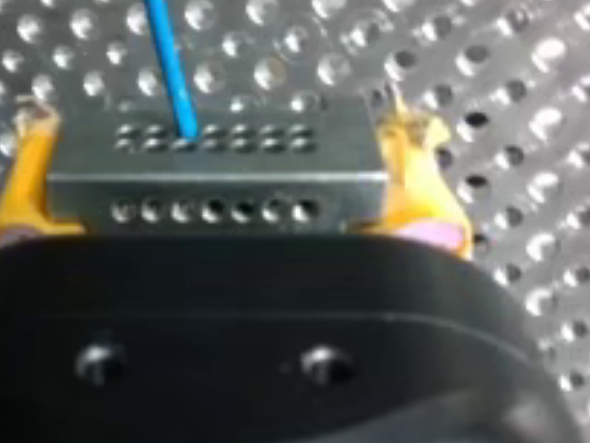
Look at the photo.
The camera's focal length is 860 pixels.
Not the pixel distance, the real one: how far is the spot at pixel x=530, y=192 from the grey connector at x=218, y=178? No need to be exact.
18 cm
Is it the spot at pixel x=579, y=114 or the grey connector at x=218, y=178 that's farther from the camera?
The spot at pixel x=579, y=114
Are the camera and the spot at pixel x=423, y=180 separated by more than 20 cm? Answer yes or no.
No
